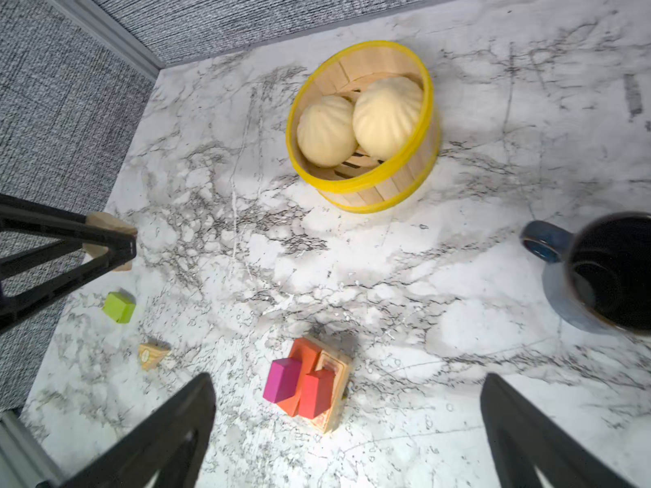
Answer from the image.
If a wipe transition reveals the image starting from the right edge, is the gripper revealed before or after the dark mug? After
Which way, right or left, should the robot turn its wrist to bring the dark mug to the middle of the picture? Right
